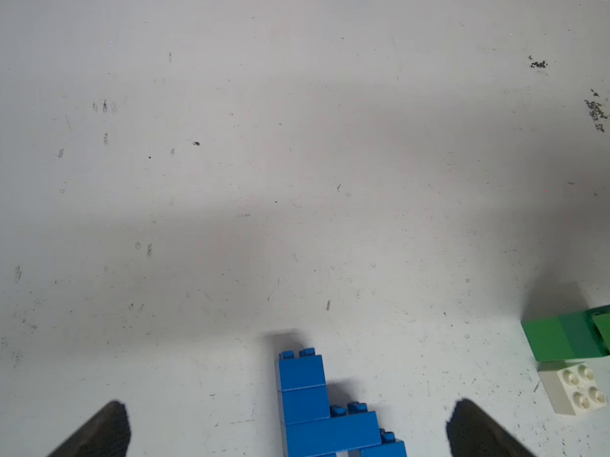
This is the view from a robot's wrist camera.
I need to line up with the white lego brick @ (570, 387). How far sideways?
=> 229 mm to the right.
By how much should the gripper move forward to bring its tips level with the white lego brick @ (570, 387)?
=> 120 mm.
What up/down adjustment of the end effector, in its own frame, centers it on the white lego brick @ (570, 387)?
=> 138 mm down.
